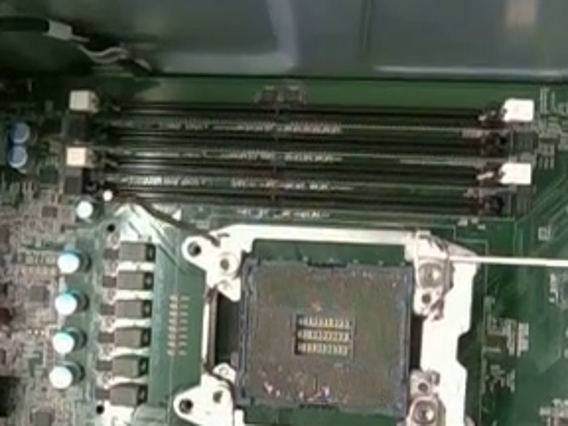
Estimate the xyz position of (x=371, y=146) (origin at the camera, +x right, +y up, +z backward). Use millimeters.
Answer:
(27, 21, -254)

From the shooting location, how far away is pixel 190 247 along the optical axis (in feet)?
0.852

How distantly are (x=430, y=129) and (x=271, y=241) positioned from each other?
62 mm

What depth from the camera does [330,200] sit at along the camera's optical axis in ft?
0.838

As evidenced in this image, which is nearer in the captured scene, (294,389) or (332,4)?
(332,4)

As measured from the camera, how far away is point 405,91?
256mm

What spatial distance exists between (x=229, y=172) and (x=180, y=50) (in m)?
0.043

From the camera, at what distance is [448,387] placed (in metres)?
0.242

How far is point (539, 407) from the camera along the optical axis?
0.245m

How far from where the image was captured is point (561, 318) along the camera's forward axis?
246mm

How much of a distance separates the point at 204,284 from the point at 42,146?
0.075 metres

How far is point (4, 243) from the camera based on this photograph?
0.267 metres

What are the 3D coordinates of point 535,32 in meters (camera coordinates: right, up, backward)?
(0.065, 0.047, -0.211)

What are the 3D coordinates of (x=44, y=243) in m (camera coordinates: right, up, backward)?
(-0.083, -0.011, -0.265)

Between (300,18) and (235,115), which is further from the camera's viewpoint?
(235,115)

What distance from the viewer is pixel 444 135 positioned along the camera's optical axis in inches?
9.91

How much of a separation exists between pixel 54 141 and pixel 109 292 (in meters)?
0.056

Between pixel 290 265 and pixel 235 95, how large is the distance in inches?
2.34

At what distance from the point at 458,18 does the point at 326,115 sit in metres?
0.063

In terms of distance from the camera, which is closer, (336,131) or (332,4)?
(332,4)

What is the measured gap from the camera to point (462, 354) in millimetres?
247
